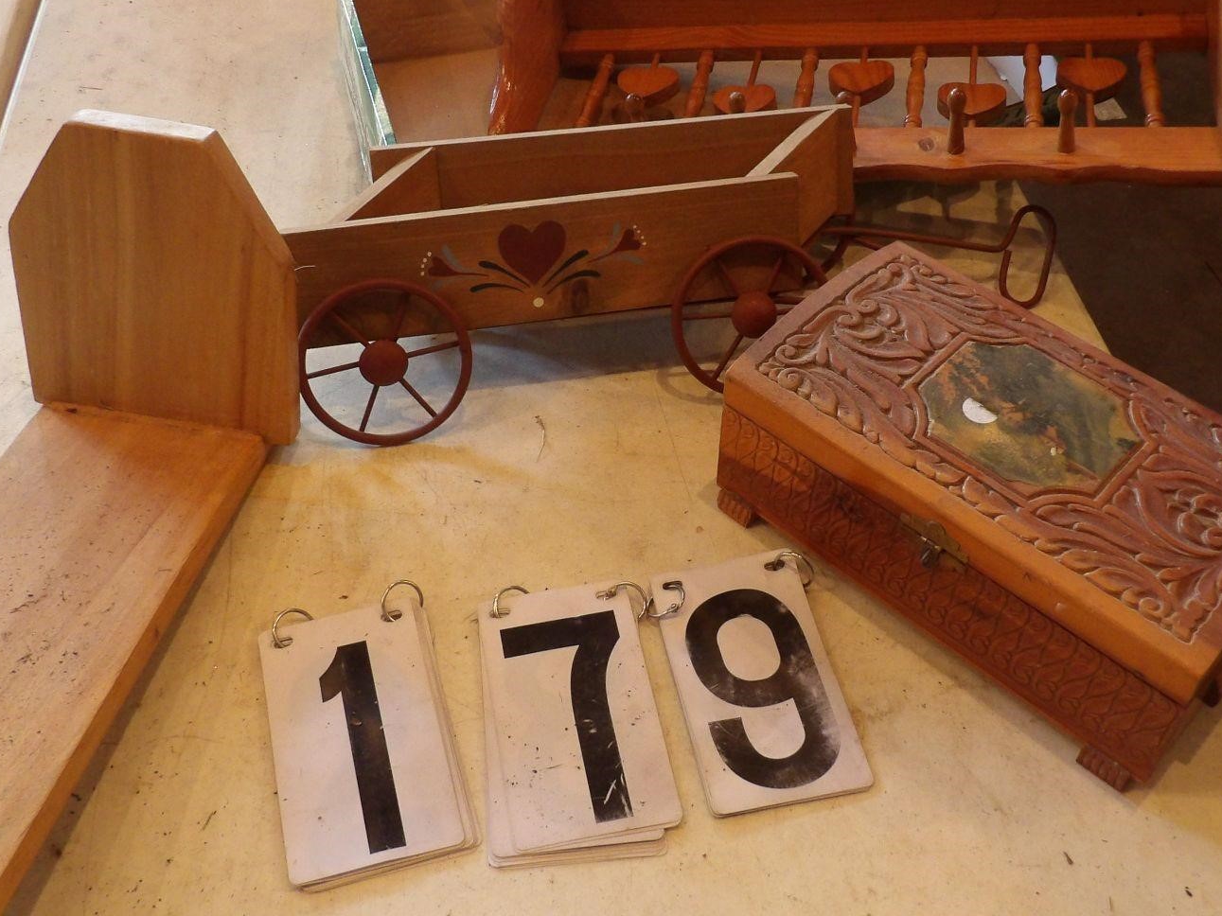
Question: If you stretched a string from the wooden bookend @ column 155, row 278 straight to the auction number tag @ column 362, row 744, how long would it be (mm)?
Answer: That's roughly 243 millimeters.

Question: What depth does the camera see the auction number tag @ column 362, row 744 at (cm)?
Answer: That's 70.1 centimeters.

